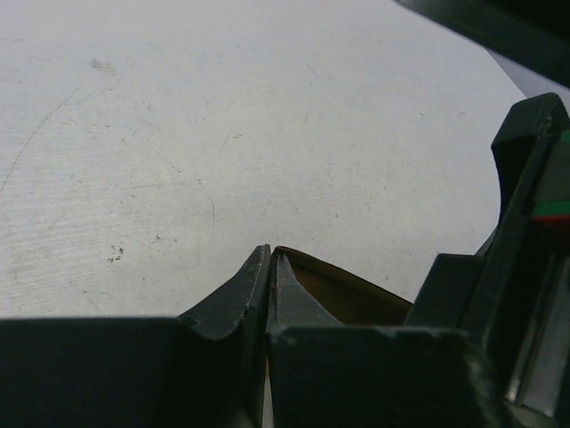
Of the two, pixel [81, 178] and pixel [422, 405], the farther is pixel [81, 178].
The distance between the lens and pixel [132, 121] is 268 millimeters.
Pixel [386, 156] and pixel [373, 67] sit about 148 millimeters from each other.
